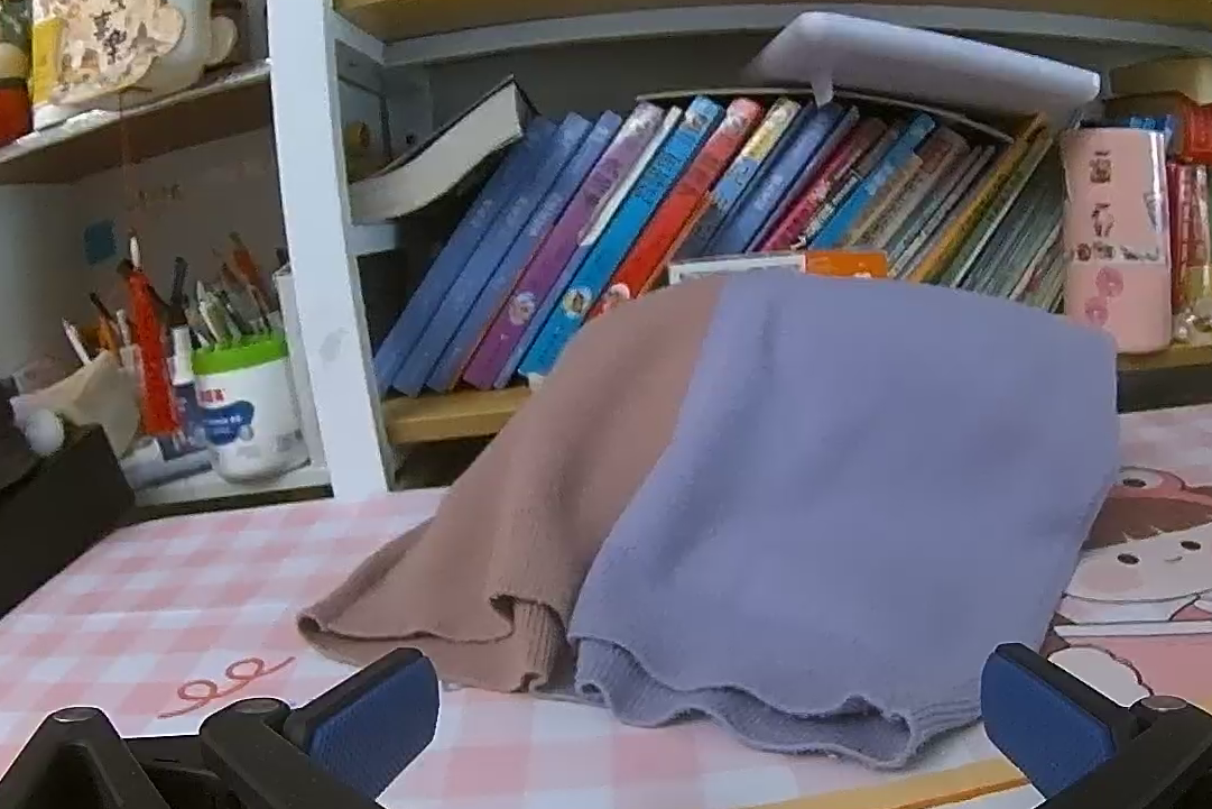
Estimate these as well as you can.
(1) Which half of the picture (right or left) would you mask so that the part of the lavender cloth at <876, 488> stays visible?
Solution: left
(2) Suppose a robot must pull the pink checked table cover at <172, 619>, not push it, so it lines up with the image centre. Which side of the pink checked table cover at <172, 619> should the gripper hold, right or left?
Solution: right
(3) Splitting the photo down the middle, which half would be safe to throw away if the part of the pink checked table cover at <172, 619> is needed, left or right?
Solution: right
